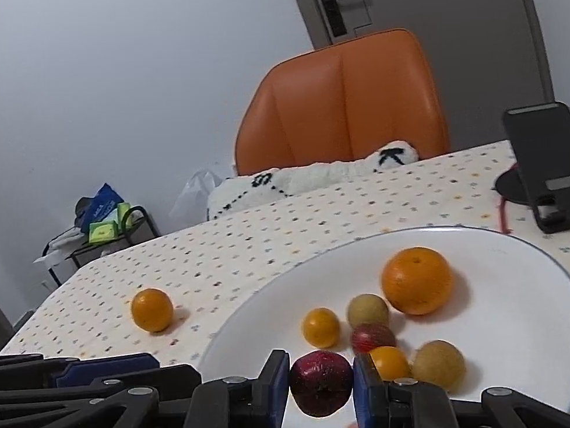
[request] What displacement of the dark red fruit at 322,376, in camera-frame left/right, up/down and forward/back, would make it coincide with the orange at 416,276?
[reply] 0.053 m right, then 0.024 m up, then 0.122 m forward.
[request] Hey, how would you shift the dark red fruit at 322,376 so it ends up where the white plate at 513,315 is? Use the camera's left/right, up/down and forward/back.
[reply] 0.103 m right, then 0.003 m up, then 0.095 m forward.
[request] Check this for me: is the orange at 416,276 wider than 0.06 m? (Y/N)
[reply] N.
